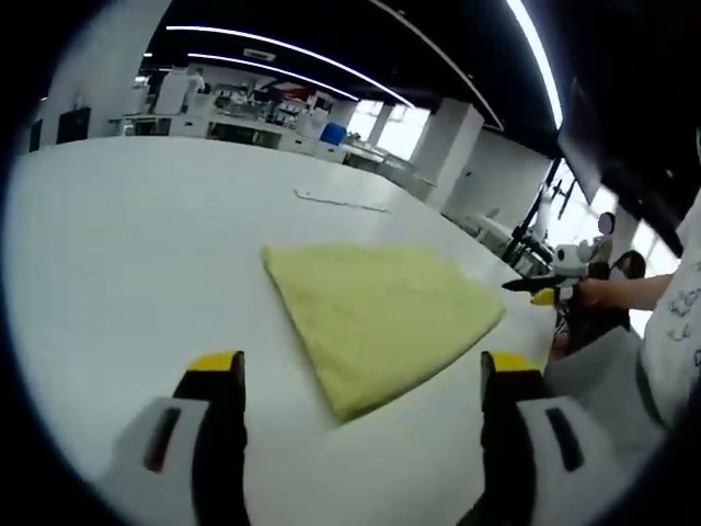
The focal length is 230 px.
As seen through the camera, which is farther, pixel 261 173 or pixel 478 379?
pixel 261 173

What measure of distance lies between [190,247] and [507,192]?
17.433ft

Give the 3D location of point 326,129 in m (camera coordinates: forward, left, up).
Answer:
(2.475, 0.414, 1.516)

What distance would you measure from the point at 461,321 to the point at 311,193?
446 mm

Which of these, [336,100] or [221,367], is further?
[336,100]

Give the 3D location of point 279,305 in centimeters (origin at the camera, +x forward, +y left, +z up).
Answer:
(21.9, 8.2, -5.0)

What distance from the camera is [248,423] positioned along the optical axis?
11.0 centimetres

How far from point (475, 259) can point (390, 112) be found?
6.667 metres

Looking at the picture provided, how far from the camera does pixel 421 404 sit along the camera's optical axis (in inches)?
6.85

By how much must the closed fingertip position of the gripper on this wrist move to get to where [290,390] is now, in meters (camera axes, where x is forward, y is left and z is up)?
(0.023, 0.051, -0.052)

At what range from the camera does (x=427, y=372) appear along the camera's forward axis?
0.687 feet

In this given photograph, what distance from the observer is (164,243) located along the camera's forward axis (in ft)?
0.676

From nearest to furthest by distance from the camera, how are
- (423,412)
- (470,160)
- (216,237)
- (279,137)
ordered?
(423,412), (216,237), (279,137), (470,160)

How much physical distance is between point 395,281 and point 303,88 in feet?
24.651

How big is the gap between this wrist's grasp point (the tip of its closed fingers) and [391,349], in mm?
110

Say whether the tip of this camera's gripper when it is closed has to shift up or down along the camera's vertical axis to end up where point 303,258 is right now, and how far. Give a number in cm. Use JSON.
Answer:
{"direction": "up", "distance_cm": 4.7}

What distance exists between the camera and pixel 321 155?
2399 millimetres

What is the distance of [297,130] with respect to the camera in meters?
2.337

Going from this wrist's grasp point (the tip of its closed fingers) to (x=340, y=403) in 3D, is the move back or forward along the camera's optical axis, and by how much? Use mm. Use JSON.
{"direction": "forward", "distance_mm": 26}

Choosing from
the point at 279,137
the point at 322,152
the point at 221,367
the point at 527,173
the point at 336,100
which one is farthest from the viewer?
the point at 336,100

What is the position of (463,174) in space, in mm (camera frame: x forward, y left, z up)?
(4879, -2446, 1921)

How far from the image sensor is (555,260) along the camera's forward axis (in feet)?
1.141

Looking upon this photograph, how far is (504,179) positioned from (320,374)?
5.387m

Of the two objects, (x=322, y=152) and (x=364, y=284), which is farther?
(x=322, y=152)

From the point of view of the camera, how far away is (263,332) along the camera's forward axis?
0.600 feet

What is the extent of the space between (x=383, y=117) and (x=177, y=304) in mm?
7120

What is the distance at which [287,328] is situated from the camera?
0.199 m
